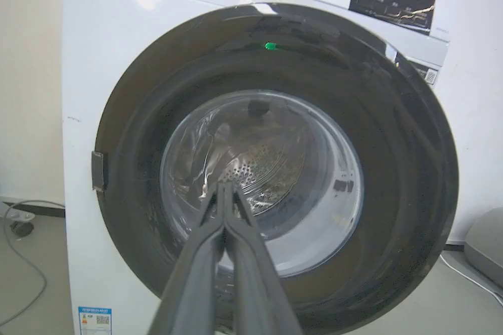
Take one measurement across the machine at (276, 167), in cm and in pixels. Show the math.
Real size ≈ 53.8 cm
Edge pixels: (65, 171), (456, 165)
Size in pixels = √((456 - 65)² + (171 - 165)²) = 391 px
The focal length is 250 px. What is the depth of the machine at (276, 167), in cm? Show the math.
Distance = focal length · real size / size in pixels = 250 · 53.8 / 391 = 34.4 cm
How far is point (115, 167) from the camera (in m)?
0.37
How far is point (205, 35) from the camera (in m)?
0.29
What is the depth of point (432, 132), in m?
0.27
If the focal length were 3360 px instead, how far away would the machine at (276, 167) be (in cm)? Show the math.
Distance = focal length · real size / size in pixels = 3360 · 53.8 / 391 = 462.3 cm
